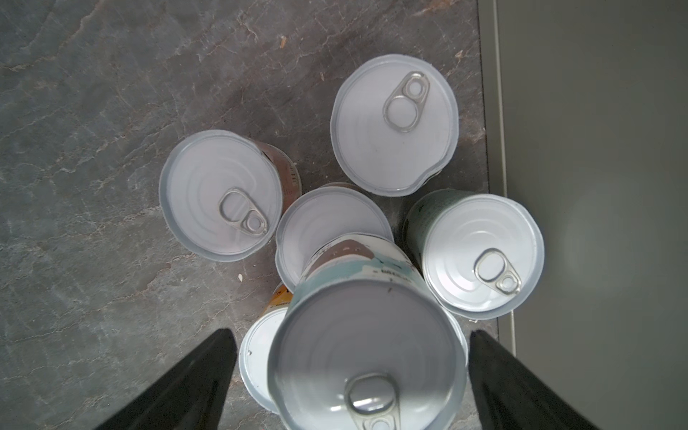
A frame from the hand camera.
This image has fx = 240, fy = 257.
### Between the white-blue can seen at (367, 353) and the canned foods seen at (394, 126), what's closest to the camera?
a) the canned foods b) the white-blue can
b)

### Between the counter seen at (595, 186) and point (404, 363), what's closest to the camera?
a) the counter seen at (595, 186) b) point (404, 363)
b)

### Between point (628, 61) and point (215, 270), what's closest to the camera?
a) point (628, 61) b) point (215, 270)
a)

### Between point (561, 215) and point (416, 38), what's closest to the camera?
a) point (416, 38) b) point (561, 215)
b)

